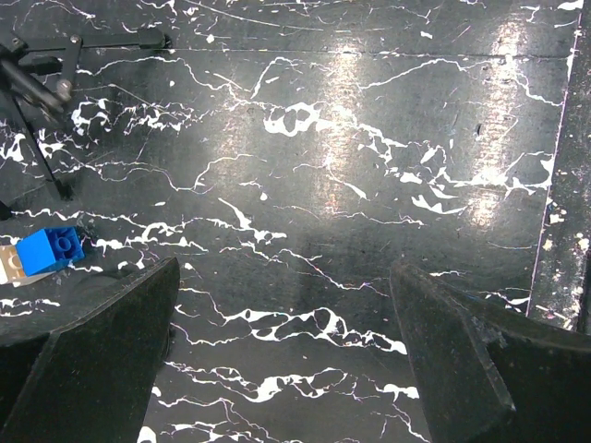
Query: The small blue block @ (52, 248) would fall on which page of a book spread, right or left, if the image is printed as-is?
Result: left
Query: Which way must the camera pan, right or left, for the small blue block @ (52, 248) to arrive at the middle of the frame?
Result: left
